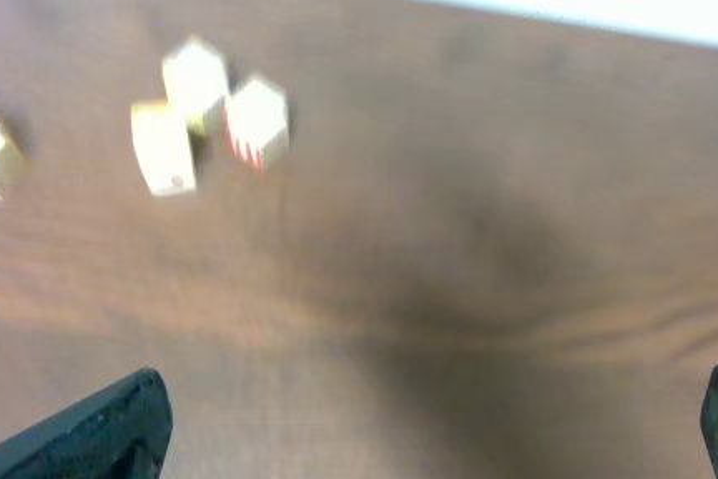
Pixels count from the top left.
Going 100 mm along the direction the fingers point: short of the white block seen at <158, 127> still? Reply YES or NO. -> YES
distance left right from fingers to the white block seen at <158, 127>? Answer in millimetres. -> 182 to the left
